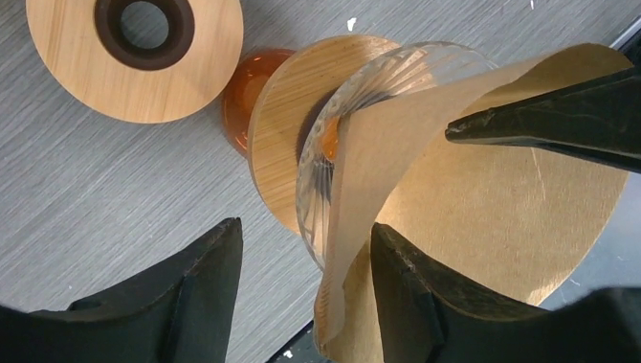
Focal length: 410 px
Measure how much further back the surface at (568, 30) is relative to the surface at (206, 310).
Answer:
31.1 centimetres
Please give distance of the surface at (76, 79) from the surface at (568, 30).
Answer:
43.3 centimetres
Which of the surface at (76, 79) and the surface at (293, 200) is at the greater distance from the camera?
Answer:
The surface at (76, 79)
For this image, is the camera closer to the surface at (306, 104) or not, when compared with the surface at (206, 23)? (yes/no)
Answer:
Yes
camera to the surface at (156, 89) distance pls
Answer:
25.3 centimetres
